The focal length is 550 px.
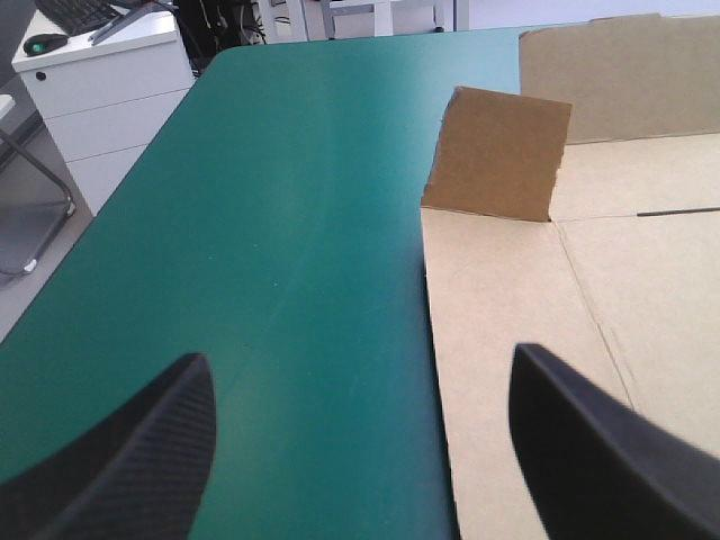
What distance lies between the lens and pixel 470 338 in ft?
1.09

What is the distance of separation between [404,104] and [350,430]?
0.37 m

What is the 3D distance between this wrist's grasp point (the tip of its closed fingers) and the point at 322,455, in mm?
184

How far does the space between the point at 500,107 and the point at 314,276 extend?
0.551ft

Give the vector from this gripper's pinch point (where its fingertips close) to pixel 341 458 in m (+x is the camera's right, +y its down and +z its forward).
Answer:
(-0.009, 0.079, 0.164)

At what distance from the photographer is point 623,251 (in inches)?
14.69

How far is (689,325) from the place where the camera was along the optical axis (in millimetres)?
323

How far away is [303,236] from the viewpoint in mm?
423

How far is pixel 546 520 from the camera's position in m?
0.10

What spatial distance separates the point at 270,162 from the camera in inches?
20.09

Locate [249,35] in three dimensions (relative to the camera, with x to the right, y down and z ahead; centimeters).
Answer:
(-39.4, -76.7, 207.2)

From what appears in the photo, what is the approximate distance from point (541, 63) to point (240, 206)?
267mm

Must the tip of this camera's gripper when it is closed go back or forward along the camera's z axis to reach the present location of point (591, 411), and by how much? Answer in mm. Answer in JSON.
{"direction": "back", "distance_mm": 32}

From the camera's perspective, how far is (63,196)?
76.37 inches

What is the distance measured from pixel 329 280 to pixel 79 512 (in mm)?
318

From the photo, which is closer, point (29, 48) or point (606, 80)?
point (606, 80)

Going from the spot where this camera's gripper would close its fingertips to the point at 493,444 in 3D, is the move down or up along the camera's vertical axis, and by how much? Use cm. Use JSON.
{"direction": "down", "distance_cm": 7.0}

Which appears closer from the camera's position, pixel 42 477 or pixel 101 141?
pixel 42 477

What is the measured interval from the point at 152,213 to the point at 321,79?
0.27 m

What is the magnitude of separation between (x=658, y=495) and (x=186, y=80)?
1.48 meters

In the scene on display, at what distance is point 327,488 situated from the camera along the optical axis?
0.896 feet

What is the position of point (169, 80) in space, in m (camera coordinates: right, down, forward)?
(-0.463, -0.403, 1.393)

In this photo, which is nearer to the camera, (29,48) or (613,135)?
(613,135)

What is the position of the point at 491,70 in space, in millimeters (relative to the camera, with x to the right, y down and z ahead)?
(146, -186, 603)

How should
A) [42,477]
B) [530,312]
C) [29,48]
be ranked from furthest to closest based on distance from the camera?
[29,48]
[530,312]
[42,477]

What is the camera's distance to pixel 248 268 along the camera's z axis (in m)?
0.40

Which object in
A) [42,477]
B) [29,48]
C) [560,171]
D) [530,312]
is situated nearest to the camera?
[42,477]
